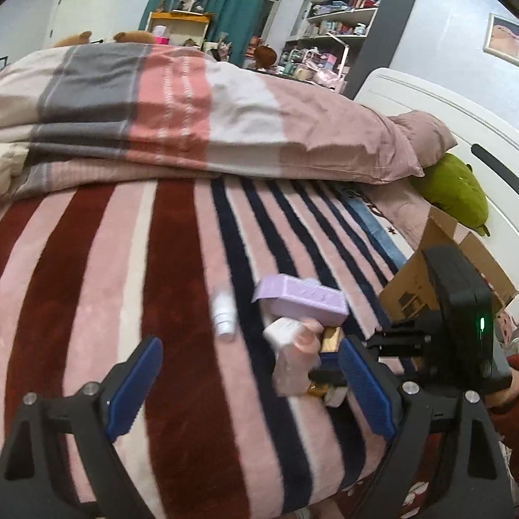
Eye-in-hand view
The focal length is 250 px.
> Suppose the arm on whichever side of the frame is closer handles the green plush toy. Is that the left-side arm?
No.
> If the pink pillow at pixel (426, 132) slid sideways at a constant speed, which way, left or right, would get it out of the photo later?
Left.
